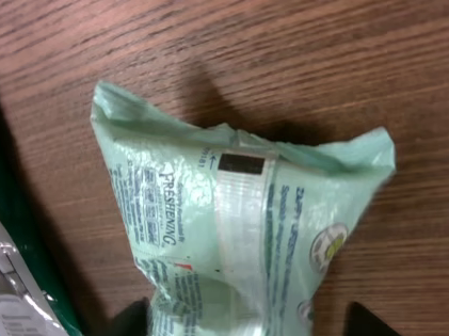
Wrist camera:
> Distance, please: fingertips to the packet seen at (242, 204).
3.6 centimeters away.
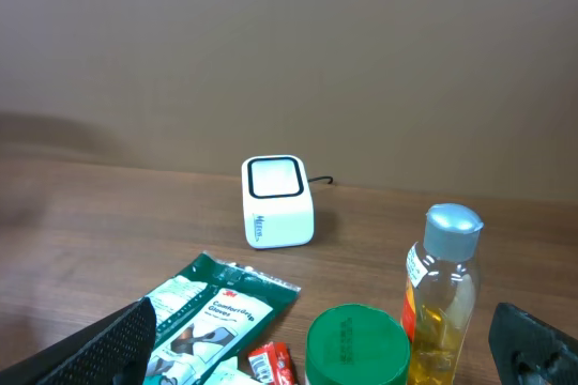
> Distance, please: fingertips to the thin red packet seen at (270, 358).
22.7 centimeters away.
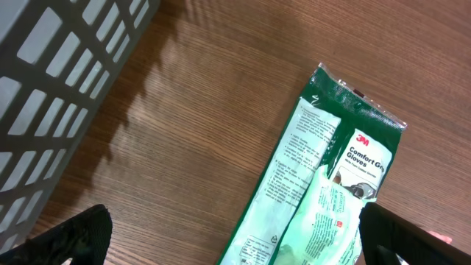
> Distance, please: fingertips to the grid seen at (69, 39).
13.4 centimeters away.
